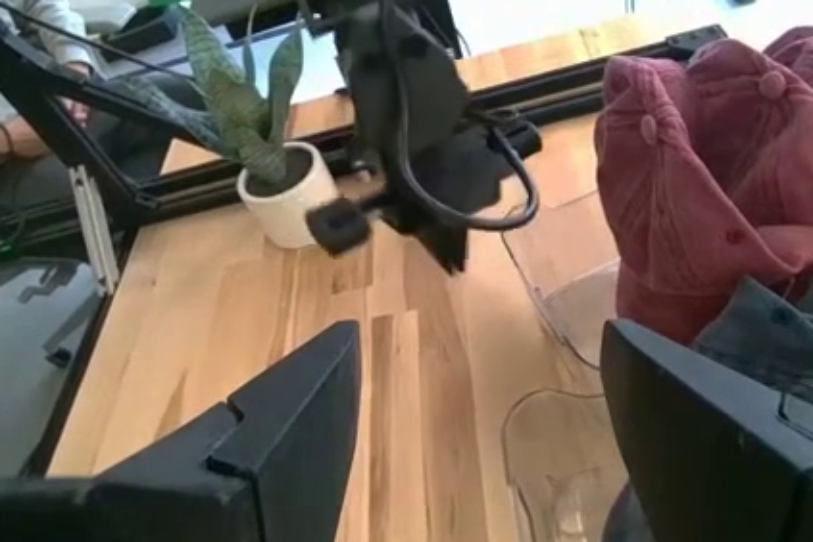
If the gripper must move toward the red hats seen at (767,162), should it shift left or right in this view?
right
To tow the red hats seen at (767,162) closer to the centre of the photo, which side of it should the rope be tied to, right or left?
left
